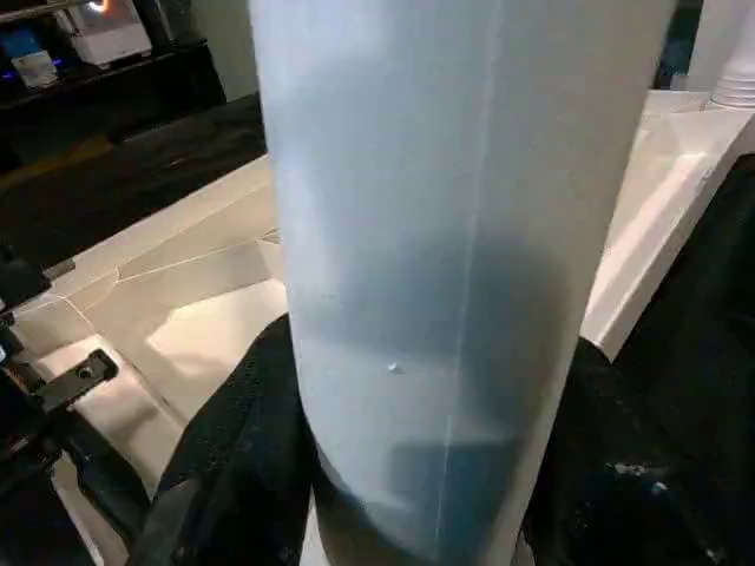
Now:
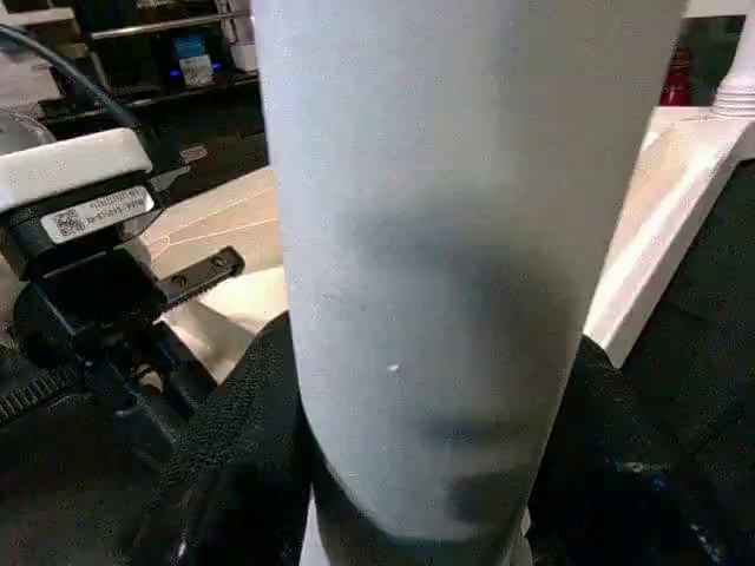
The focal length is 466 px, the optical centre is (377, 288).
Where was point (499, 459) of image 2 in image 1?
on the gripper
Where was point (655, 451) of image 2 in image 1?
on the gripper
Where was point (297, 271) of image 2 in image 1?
on the gripper
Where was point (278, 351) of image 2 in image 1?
on the gripper
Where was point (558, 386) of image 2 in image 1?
on the gripper
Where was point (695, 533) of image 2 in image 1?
on the gripper
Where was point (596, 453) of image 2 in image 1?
on the gripper
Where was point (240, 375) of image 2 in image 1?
on the gripper
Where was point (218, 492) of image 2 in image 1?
on the gripper
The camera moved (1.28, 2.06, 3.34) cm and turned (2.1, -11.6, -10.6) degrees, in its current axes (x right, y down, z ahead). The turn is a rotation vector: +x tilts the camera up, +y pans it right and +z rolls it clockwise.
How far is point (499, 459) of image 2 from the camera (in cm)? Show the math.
Match in image 1: it moves with the camera, so can't triangulate
Estimated depth ≈ 6.6 cm
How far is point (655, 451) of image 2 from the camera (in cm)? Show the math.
Match in image 1: it moves with the camera, so can't triangulate
Estimated depth ≈ 6.1 cm
